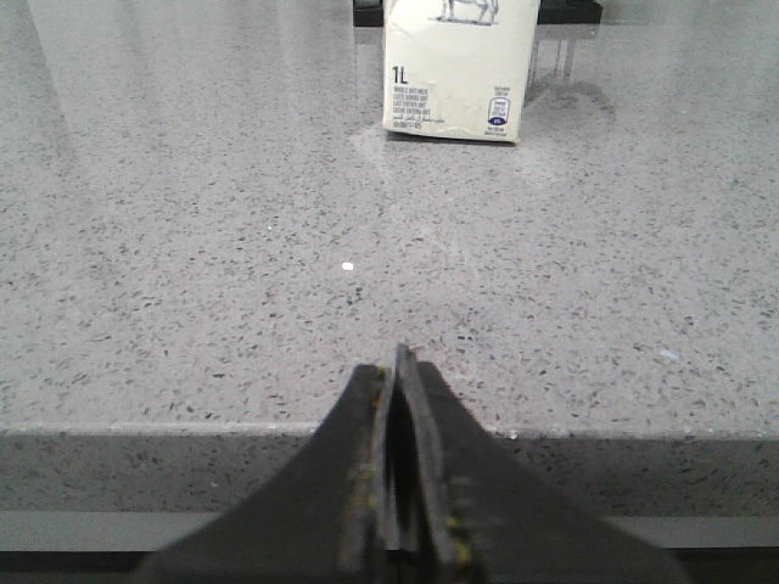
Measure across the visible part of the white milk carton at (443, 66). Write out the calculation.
Actual size ≈ 7.2 cm
Edge pixels: (384, 64), (529, 71)
Apparent size = sqrt((529 - 384)^2 + (71 - 64)^2) = 145 px
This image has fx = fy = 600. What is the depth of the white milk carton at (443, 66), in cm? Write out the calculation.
Depth = focal length * actual size / apparent size = 600 * 7.2 / 145 = 29.8 cm
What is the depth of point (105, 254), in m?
0.234
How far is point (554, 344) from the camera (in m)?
0.190
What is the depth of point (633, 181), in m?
0.286
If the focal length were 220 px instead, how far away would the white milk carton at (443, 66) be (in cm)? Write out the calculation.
Depth = focal length * actual size / apparent size = 220 * 7.2 / 145 = 10.9 cm
